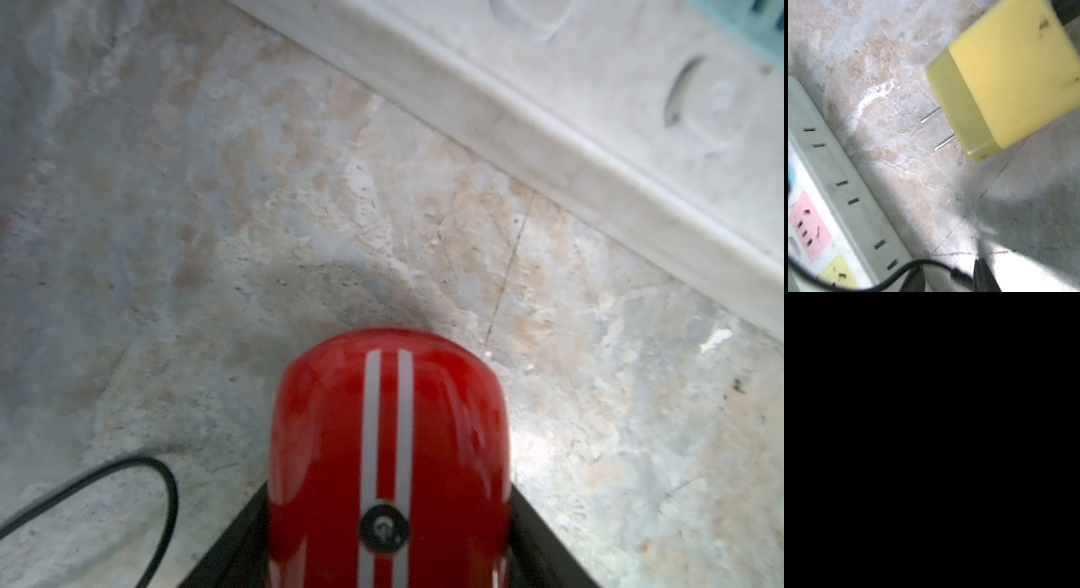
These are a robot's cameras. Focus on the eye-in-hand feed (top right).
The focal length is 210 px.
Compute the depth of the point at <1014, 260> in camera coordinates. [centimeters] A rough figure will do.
10
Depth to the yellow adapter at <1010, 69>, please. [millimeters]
65
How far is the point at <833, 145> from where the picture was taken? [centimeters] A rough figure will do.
15
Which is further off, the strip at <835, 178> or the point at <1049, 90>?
strip at <835, 178>
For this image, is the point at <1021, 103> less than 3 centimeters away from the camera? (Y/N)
N
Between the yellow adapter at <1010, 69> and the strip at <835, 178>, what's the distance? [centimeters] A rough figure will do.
11
